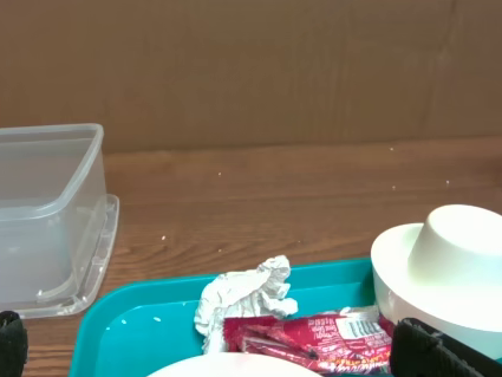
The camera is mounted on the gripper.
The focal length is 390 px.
If you want to line up with the red wrapper, is it a left or a right move?
Right.
How far ahead of the fingertips is the red wrapper, measured along the gripper's pointing direction, in m?
~0.129 metres.
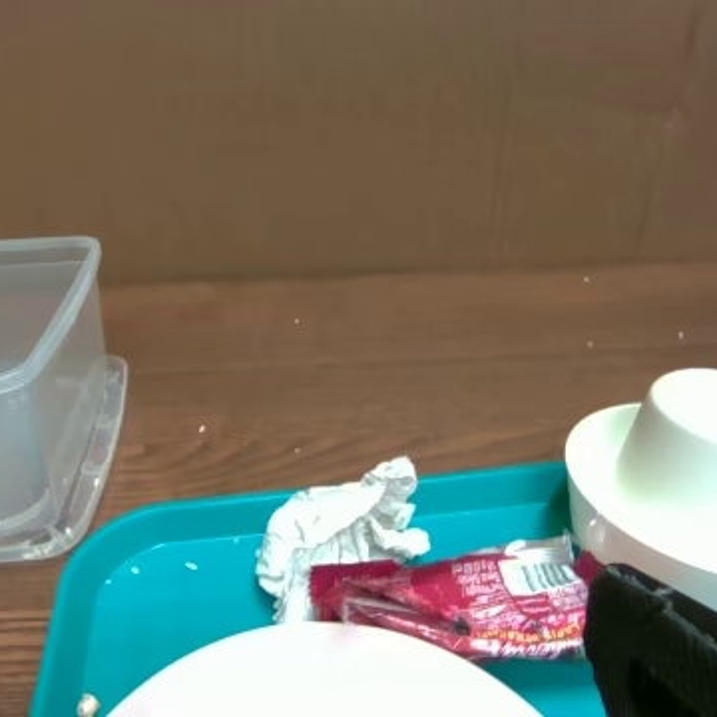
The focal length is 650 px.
If you want to line up with the red wrapper, is it a left or a right move?
Right.
How far ahead of the fingertips is the red wrapper, measured along the gripper's pointing direction, in m?
~0.124 metres.
